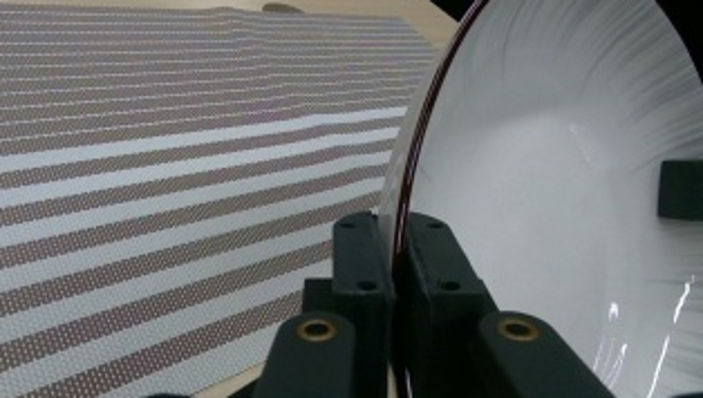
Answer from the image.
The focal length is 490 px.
### What's the camera's distance to the plate near (569, 197) in metres?
0.182 metres

### What's the camera's distance to point (502, 43) in metres?
0.143 metres

### What's the camera's distance to point (648, 345) in metres?
0.182 metres

### What's the camera's distance to point (404, 74) in metres?
0.455 metres

### What's the camera's distance to point (59, 302) in metres?
0.191 metres

### What's the camera's distance to point (122, 70) in metres?
0.315 metres

### How far is the plate near (569, 197) away from point (59, 302) in metres?
0.204 metres

